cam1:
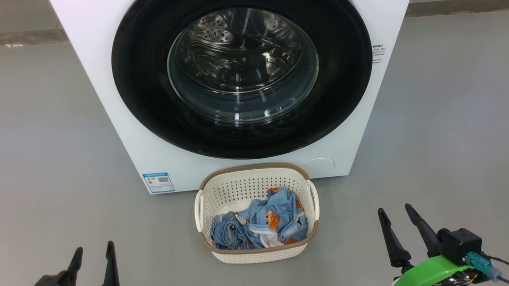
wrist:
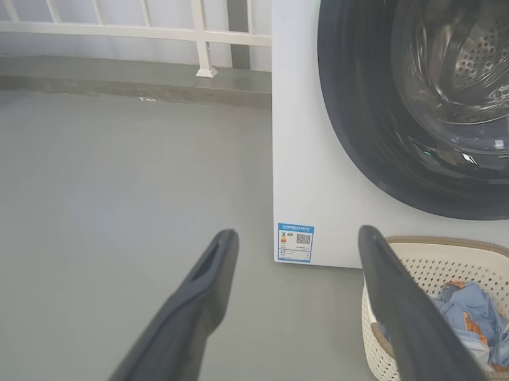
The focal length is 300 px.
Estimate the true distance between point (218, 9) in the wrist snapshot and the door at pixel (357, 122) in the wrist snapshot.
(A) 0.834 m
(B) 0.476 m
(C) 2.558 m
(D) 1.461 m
A
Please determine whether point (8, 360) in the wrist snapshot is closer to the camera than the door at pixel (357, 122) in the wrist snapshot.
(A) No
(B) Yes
A
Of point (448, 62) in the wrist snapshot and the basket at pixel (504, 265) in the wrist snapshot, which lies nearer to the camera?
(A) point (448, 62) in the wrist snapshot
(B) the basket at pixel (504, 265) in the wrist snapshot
A
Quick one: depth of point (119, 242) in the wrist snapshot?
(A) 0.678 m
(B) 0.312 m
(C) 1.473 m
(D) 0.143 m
A
